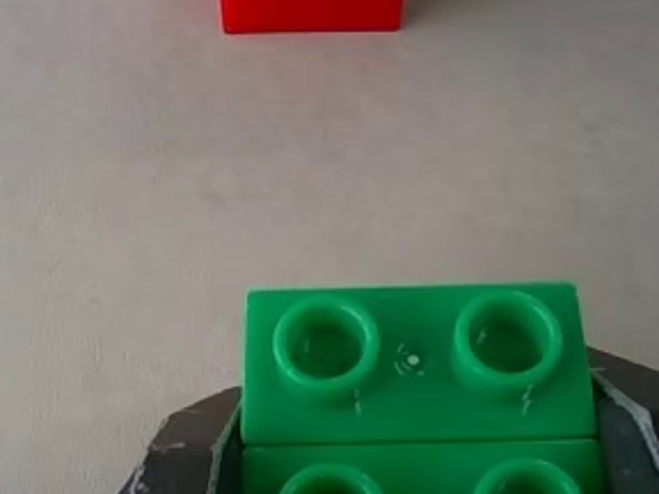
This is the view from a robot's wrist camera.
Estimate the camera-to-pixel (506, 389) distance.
approximately 8.3 centimeters
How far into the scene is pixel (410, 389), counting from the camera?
approximately 8.5 centimeters
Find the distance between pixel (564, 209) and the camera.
approximately 13.8 centimeters
